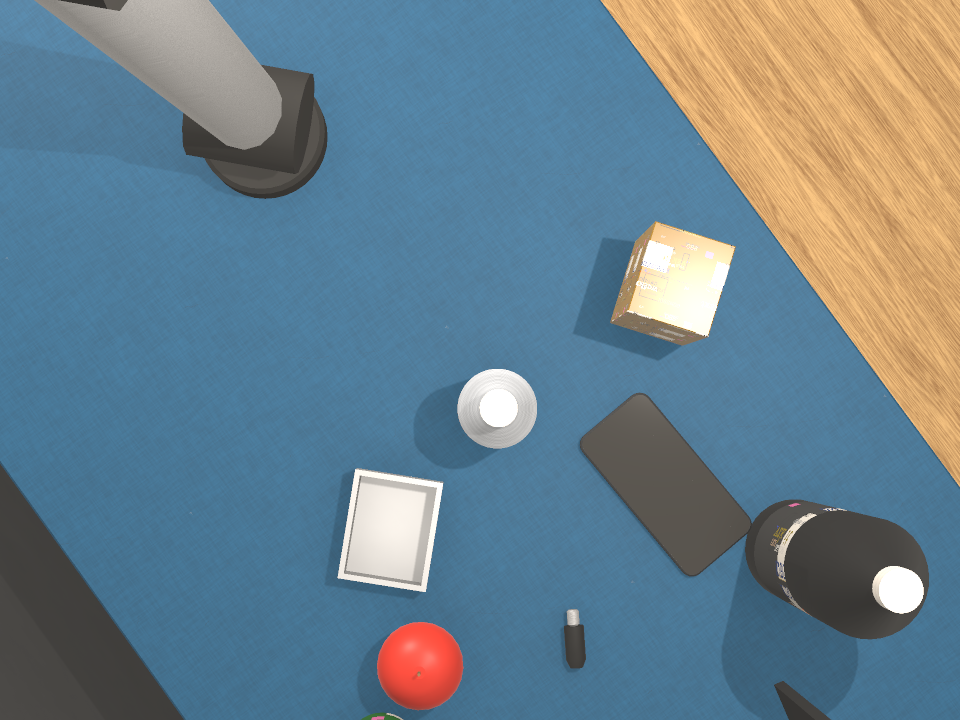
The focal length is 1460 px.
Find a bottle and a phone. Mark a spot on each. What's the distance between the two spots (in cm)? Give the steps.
Bottle: at (497, 408), depth ~ 115.0 cm
Phone: at (665, 484), depth ~ 127.9 cm
Gap across the image ~ 16.5 cm
Depth gap = 127.9 - 115.0 = 12.9 cm
Total distance = sqrt(gap across the image**2 + depth gap**2) = sqrt(16.5**2 + 12.9**2) = 20.9 cm
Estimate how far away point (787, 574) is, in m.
1.120
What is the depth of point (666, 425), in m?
1.281
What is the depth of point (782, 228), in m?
2.212
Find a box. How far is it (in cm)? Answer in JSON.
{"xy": [673, 284], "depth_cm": 115.8}
